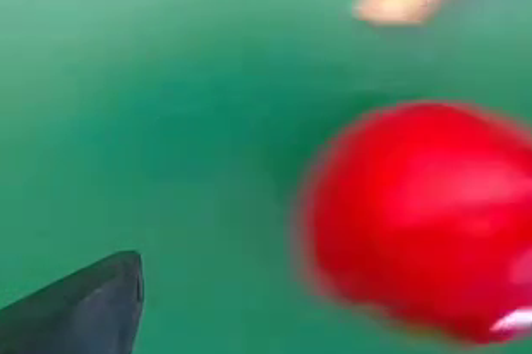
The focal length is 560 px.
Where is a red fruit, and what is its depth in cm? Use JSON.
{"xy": [440, 229], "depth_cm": 12.6}
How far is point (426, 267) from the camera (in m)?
0.127
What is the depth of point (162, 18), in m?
0.162
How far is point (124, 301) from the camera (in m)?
0.096
